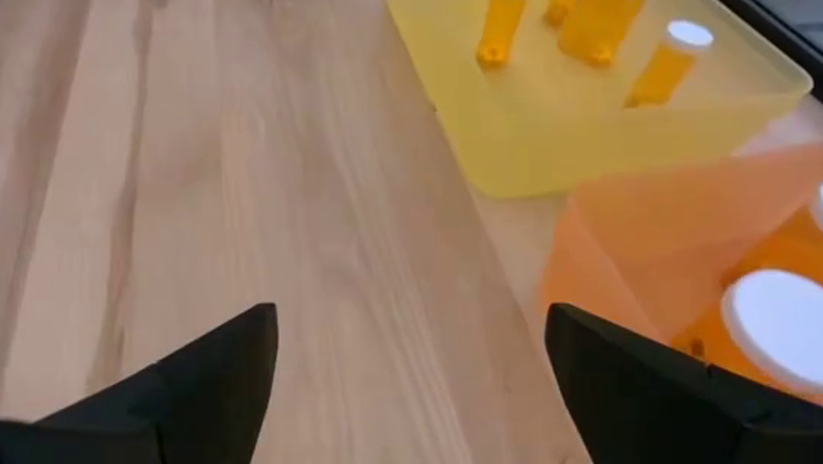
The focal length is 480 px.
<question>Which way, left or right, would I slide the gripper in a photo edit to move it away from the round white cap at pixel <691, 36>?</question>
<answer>left</answer>
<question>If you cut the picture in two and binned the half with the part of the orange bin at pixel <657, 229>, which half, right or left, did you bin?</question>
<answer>right</answer>
